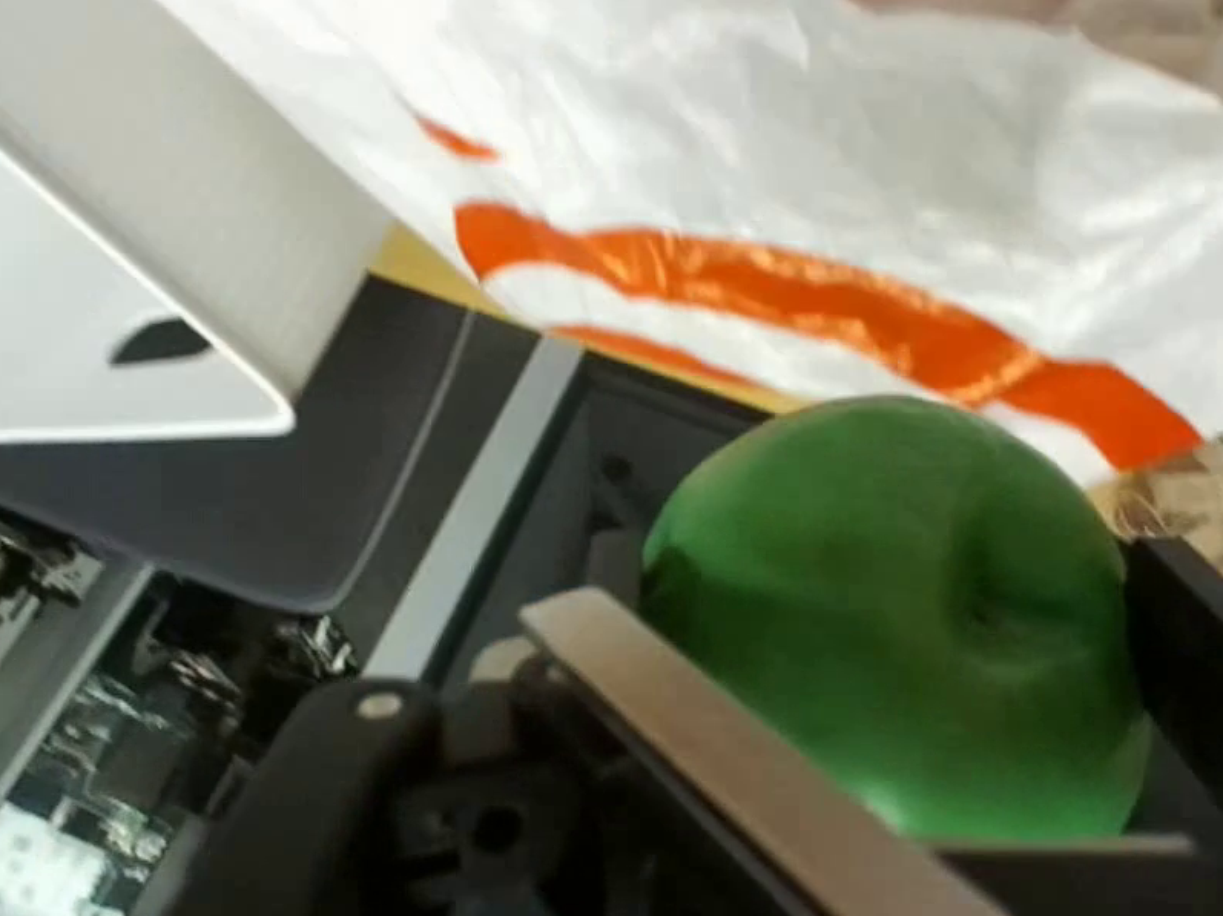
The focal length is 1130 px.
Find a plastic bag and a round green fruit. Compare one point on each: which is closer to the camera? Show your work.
Plastic bag: pixel (809, 184), depth ≈ 23.7 cm
Round green fruit: pixel (884, 557), depth ≈ 13.9 cm
Depths: 13.9 < 23.7
Closer to the camera: round green fruit
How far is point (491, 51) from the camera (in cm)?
24.4
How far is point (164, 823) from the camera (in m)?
4.75
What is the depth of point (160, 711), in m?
4.79
